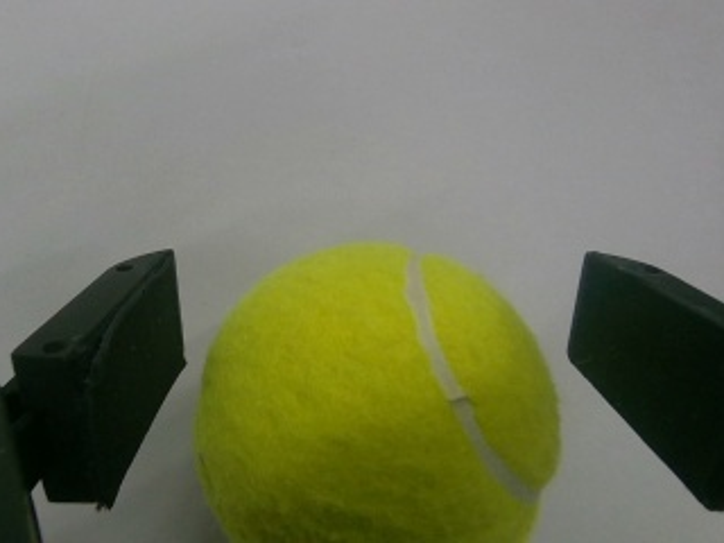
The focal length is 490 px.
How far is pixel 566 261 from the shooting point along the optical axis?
167 millimetres

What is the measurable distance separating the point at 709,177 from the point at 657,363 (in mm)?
151

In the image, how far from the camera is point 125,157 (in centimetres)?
14.0

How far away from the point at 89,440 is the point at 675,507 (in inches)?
6.13

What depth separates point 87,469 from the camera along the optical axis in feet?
0.21

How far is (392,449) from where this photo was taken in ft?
0.24

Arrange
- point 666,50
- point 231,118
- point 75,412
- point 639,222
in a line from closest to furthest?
point 75,412 → point 231,118 → point 639,222 → point 666,50

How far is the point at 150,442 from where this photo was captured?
0.381ft

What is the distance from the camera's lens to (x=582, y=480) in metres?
0.14

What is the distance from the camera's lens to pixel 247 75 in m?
0.16

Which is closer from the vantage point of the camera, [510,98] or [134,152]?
[134,152]

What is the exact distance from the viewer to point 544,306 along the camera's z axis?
6.22 inches

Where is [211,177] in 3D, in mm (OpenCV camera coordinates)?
(-46, -28, 145)

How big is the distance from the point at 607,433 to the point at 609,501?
0.060 feet

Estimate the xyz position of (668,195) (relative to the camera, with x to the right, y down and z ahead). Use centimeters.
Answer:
(11.2, -2.8, 18.9)

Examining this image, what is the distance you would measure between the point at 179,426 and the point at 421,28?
16.3 centimetres

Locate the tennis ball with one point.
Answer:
(378, 397)

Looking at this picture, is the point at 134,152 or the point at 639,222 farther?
the point at 639,222
